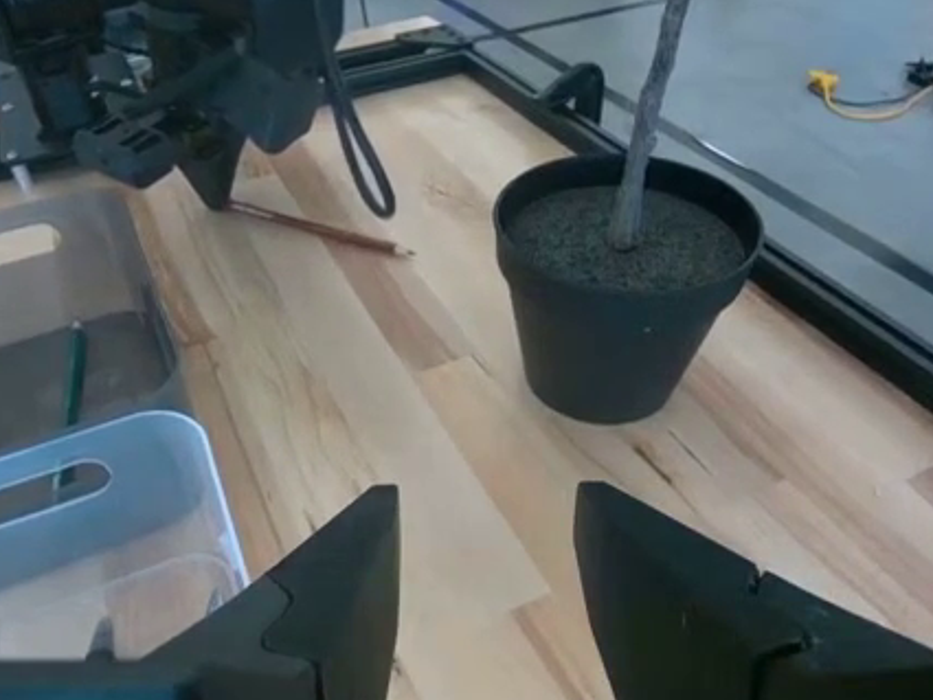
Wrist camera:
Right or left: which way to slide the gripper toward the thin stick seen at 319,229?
My answer: left.
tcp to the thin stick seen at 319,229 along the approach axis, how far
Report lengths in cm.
The thin stick seen at 319,229 is 42.3 centimetres ahead.
